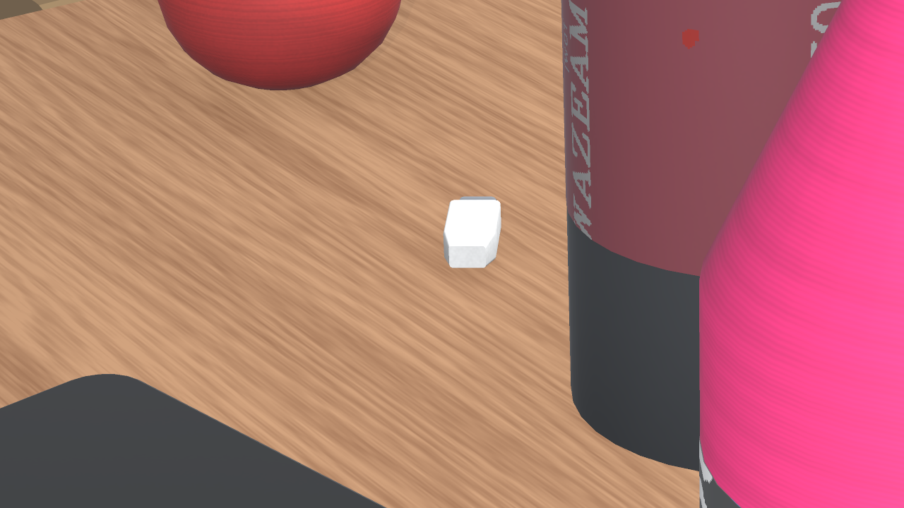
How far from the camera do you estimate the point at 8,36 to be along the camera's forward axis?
856 millimetres

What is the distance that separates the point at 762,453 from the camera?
0.367 metres

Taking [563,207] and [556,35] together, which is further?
[556,35]

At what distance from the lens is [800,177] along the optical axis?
0.363 meters

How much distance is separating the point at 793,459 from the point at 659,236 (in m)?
0.255

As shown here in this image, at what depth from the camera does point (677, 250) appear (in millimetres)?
616

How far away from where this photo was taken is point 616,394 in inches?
25.15

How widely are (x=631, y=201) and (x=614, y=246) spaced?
1.2cm

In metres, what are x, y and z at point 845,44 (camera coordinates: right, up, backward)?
(0.042, 0.022, -0.361)

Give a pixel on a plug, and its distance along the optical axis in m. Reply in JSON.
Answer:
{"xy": [472, 231], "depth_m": 0.719}

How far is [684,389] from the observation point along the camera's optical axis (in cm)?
62.7

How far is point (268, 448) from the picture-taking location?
630mm

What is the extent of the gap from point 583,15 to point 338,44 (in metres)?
0.185

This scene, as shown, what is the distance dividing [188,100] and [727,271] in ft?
1.482

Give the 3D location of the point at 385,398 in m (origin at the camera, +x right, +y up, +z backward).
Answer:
(-0.013, -0.028, -0.665)

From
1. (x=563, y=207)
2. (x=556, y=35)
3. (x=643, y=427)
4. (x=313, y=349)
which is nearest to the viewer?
(x=643, y=427)

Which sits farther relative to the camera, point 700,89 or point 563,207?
point 563,207

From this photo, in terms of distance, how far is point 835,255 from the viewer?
14.05 inches
